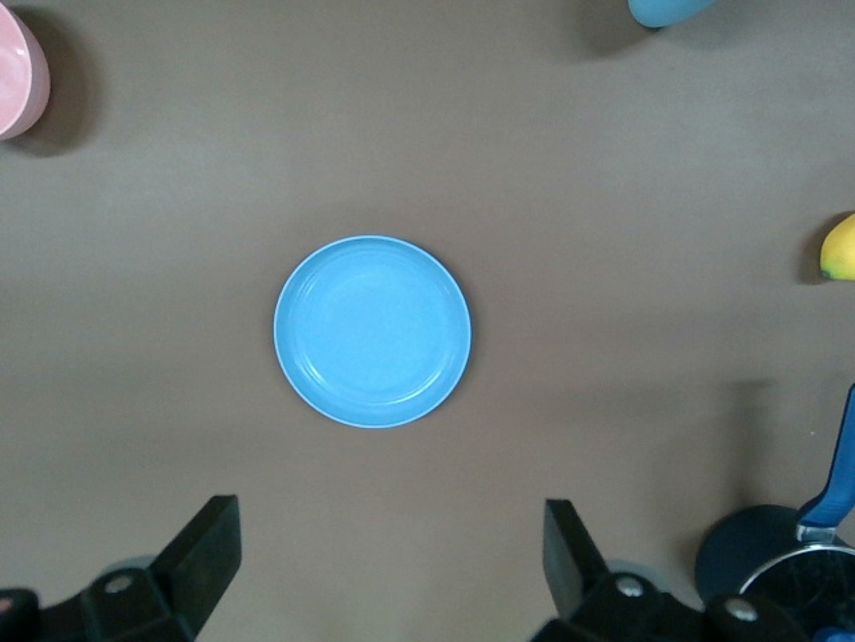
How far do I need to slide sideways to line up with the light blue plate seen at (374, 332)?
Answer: 0.044 m left
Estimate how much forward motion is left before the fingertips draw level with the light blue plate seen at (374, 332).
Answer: 0.383 m
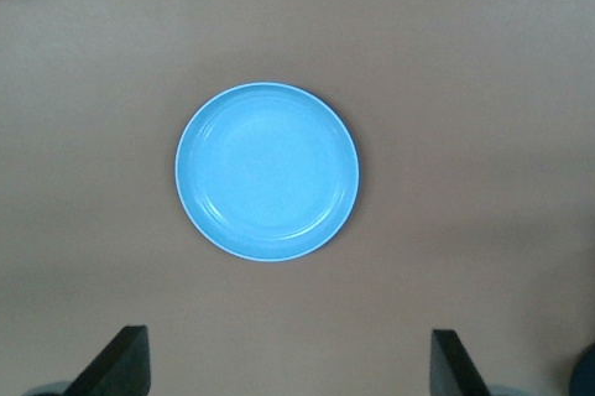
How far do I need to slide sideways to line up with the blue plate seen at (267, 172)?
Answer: 0.051 m left
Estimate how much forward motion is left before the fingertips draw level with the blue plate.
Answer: 0.380 m
